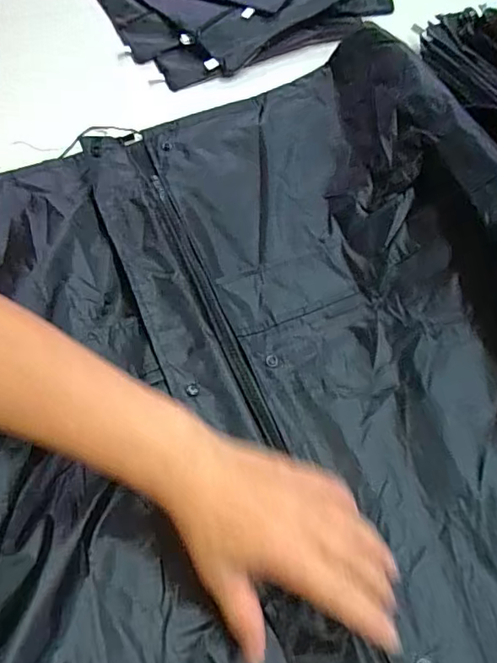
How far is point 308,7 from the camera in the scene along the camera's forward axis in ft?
2.04

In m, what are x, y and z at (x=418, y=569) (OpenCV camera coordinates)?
(0.116, 0.161, 0.410)

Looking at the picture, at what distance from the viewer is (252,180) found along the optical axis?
0.53m

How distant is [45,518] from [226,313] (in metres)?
0.21

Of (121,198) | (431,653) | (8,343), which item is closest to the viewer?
(8,343)

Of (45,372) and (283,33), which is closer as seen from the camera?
(45,372)

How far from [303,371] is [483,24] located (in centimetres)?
42.6

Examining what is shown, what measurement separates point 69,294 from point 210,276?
125mm

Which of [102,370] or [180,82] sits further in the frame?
[180,82]

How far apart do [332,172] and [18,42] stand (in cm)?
43.1

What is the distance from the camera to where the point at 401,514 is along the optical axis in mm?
424

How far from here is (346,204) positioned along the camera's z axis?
1.696 ft

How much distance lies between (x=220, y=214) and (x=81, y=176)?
0.14 m

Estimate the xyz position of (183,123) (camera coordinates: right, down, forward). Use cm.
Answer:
(-7.1, -22.6, 55.1)

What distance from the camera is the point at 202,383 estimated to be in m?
0.44

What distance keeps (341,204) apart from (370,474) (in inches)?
9.68

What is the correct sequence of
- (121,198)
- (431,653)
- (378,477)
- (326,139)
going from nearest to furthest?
1. (431,653)
2. (378,477)
3. (121,198)
4. (326,139)

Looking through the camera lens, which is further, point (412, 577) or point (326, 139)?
point (326, 139)

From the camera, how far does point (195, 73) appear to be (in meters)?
0.58

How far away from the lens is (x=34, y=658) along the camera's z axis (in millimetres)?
340

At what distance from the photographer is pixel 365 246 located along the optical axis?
0.50 metres

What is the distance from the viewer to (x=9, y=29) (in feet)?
1.99

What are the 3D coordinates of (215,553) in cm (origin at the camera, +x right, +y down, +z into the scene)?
(-2.0, 12.4, 32.5)
